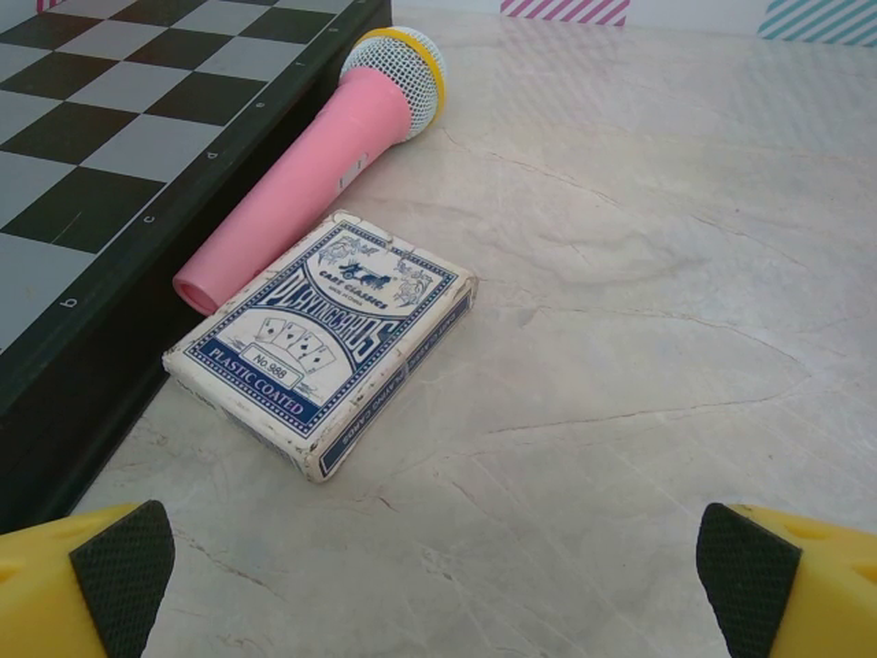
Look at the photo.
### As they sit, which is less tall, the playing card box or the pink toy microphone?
The playing card box.

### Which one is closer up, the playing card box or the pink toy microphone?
The playing card box.

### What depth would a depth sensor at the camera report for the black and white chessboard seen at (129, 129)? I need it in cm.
21.9 cm.

